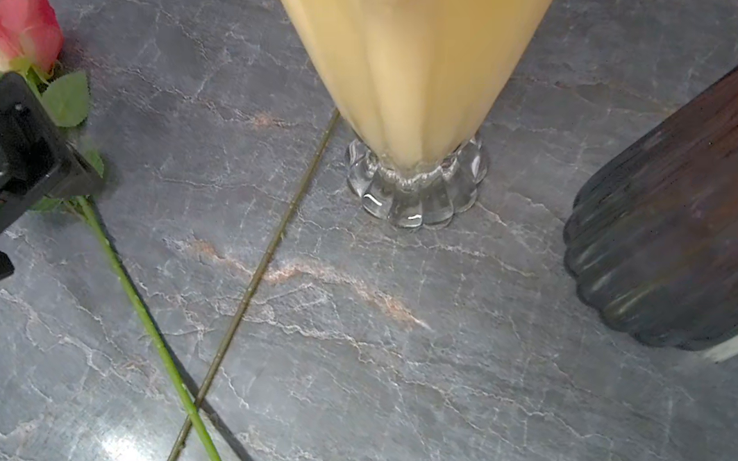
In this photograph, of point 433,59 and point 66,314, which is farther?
point 66,314

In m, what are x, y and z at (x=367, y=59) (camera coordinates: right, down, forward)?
(-0.001, -0.053, 0.162)

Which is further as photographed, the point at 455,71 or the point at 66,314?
the point at 66,314

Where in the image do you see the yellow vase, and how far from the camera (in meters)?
(412, 5), 0.125 meters

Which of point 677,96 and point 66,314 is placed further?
point 677,96

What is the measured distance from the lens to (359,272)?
0.996ft

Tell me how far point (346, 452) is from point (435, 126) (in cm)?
17.7

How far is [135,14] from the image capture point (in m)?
0.396

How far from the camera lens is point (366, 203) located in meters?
0.311

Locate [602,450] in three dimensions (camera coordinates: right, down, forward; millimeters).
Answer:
(125, 111, 261)

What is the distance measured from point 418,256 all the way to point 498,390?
0.289 feet

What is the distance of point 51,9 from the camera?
0.364 metres

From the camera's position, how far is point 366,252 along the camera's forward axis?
0.308m

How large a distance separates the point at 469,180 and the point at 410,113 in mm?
122

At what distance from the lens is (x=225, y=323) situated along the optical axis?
29.8cm

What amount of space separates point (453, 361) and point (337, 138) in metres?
0.163

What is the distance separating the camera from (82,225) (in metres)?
0.331

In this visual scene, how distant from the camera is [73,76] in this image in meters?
0.370
